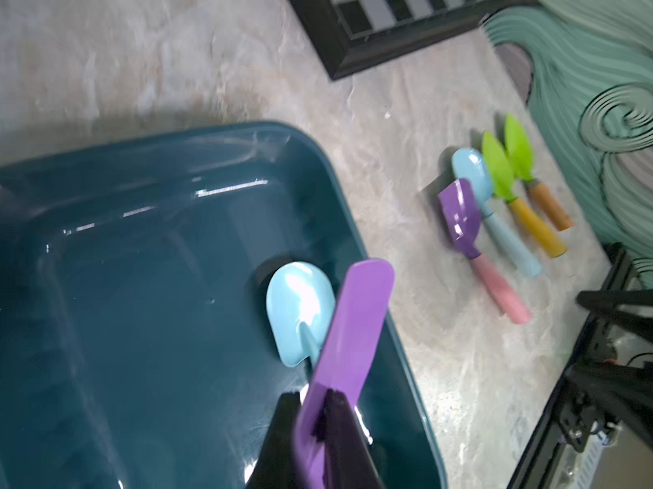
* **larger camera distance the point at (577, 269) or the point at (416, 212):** The point at (577, 269).
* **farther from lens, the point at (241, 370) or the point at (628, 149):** The point at (628, 149).
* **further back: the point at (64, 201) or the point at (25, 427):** The point at (64, 201).
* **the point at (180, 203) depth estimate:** 231mm.
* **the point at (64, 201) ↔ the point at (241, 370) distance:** 177mm.
